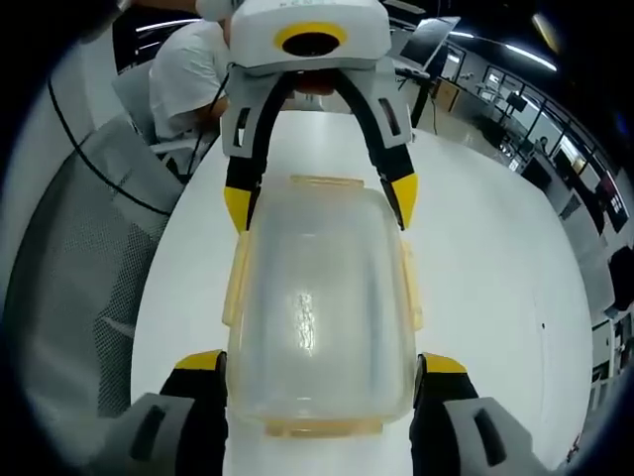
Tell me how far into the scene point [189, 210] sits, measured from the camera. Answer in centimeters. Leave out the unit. 23.6
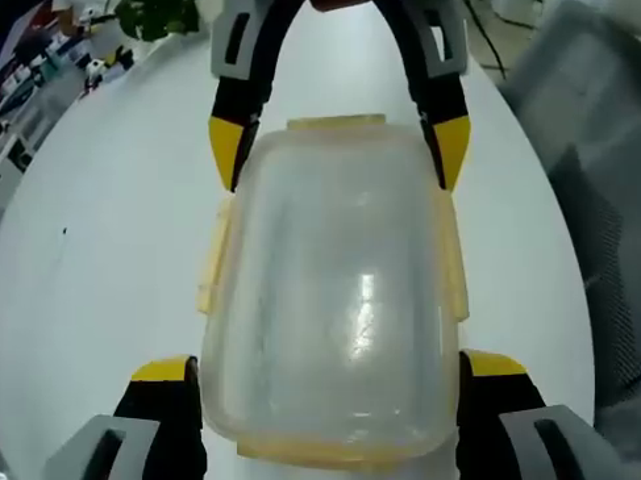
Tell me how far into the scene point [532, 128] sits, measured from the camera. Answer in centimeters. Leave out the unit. 25.0
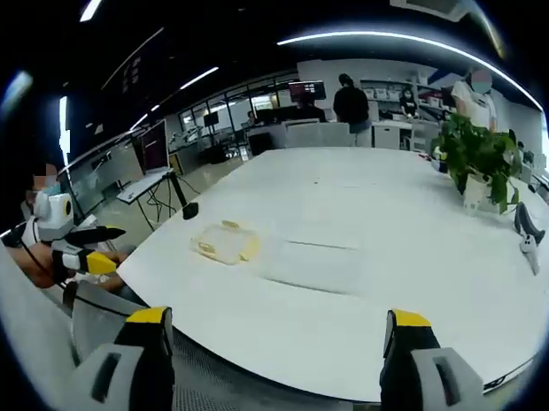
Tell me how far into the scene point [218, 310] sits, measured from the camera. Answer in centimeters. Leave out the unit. 27.8
